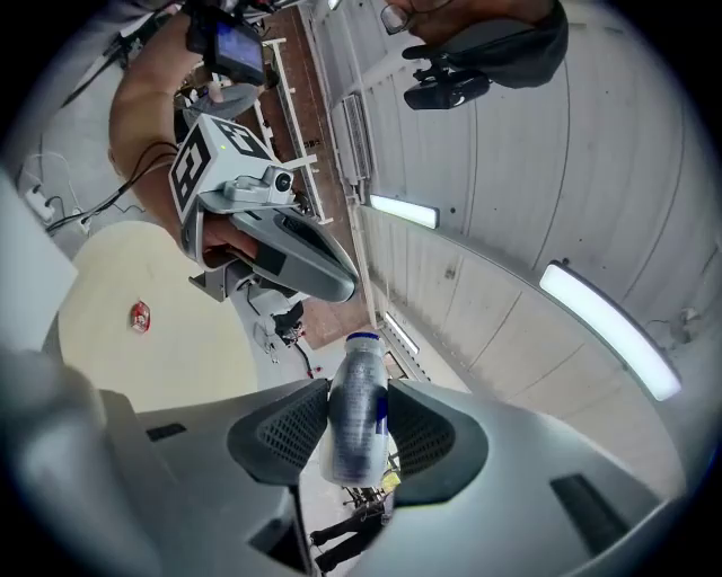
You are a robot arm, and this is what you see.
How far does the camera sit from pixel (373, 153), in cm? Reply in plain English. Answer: Pixel (373, 153) is at a depth of 207.5 cm.
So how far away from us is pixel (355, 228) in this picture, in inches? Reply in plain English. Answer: The distance between the lens and pixel (355, 228) is 134.7 in.
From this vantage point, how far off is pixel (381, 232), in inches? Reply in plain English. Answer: Pixel (381, 232) sits 131.6 in from the camera.
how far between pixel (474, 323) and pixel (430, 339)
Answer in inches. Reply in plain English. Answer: A string stretched from pixel (474, 323) to pixel (430, 339) would measure 44.9 in.
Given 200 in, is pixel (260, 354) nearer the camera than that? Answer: yes
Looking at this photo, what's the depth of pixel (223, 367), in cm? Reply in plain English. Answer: Pixel (223, 367) lies at roughly 67.0 cm from the camera.
